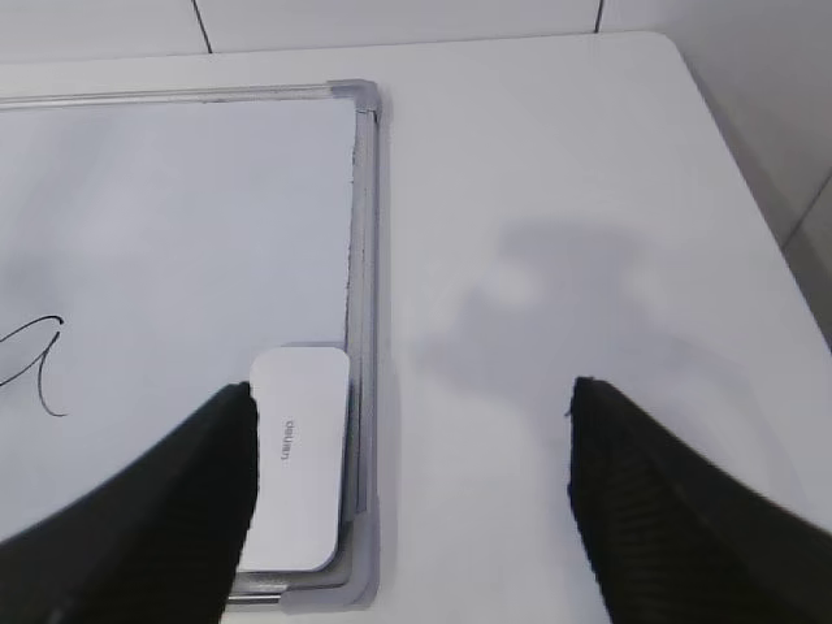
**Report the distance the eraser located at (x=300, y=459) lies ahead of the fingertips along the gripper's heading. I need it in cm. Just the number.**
18.7

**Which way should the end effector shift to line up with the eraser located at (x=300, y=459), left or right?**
left

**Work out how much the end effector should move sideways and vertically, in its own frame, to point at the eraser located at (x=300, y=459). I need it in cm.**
6.0 left, then 16.2 down

